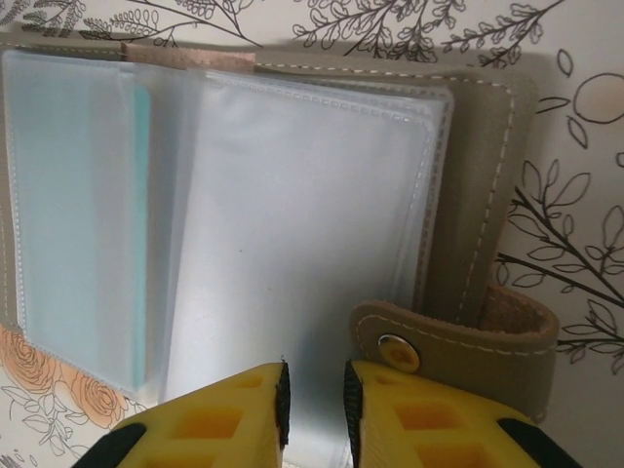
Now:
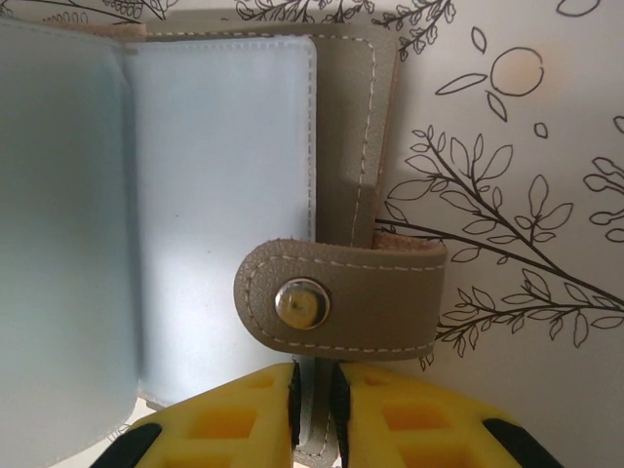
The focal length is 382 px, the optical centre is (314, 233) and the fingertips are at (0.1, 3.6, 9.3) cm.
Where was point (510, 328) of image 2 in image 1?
[569, 358]
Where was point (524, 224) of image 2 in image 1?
[594, 255]
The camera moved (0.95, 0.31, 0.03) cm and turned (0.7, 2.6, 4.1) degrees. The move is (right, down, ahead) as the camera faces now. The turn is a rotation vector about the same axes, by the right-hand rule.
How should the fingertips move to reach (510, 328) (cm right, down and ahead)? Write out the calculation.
In image 1: (569, 358)
Lens distortion: small
Without the rotation = (569, 358) rotated by (-0.7, -2.6, -4.1) degrees = (554, 342)
Parallax in x = 554 - 510 = 44 px
Pixels from centre = 554 - 314 = 240 px
Depth = (focal length * move right - pixels from centre * move ahead) / parallax = (382 * 0.95 - 240 * 0.03) / 44 = (362.9 - 7.2) / 44 = 355.7 / 44 = 8.1 cm
Right of the camera = (x - centre x) * depth / focal length = (510 - 314) * 8.1 / 382 = 4.2 cm
Down from the camera = (y - centre y) * depth / focal length = (328 - 233) * 8.1 / 382 = 2.0 cm
Offset = (right, down, depth) - fingertips = (4.2, 2.0, 8.1) - (0.1, 3.6, 9.3) = (4.1, -1.6, -1.2) cm
Is that point where the fingertips would close? no
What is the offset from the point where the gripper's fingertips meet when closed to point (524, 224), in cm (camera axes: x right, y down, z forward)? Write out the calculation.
In image 1: (594, 255)
Lens distortion: small
Without the rotation = (594, 255) rotated by (-0.7, -2.6, -4.1) degrees = (569, 240)
Parallax in x = 569 - 524 = 45 px
Pixels from centre = 569 - 314 = 255 px
Depth = (focal length * move right - pixels from centre * move ahead) / parallax = (382 * 0.95 - 255 * 0.03) / 45 = (362.9 - 7.65) / 45 = 355.25 / 45 = 7.9 cm
Right of the camera = (x - centre x) * depth / focal length = (524 - 314) * 7.9 / 382 = 4.3 cm
Down from the camera = (y - centre y) * depth / focal length = (224 - 233) * 7.9 / 382 = -0.2 cm
Offset = (right, down, depth) - fingertips = (4.3, -0.2, 7.9) - (0.1, 3.6, 9.3) = (4.2, -3.8, -1.4) cm
Is that point where the fingertips would close? no
